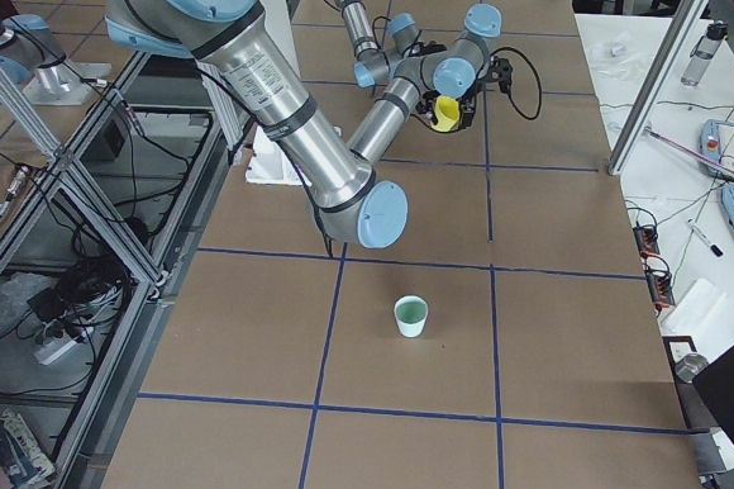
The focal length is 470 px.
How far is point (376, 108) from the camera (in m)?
0.996
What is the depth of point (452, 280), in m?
1.216
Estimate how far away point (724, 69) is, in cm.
196.1
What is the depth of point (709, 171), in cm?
157.9
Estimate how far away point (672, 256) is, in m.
1.389
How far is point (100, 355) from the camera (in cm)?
187.2
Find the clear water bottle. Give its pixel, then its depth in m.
(702, 53), 1.822 m
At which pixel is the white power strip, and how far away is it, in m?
(44, 355), 1.864 m
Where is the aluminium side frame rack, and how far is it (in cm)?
(99, 221), 175.9 cm
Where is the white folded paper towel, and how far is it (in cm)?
(704, 311), 126.4 cm
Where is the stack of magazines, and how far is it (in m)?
(27, 474), 1.518 m
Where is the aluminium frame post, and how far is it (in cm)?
(697, 1), 101.7 cm
